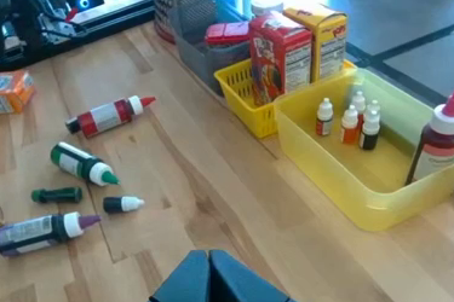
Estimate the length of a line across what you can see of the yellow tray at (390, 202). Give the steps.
Actual size ≈ 18.9 cm
Edge pixels: (319, 82), (439, 201)
Apparent size = sqrt((439 - 319)^2 + (201 - 82)^2) = 169 px
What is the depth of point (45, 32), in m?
0.800
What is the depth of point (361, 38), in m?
2.236
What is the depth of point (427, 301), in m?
0.335
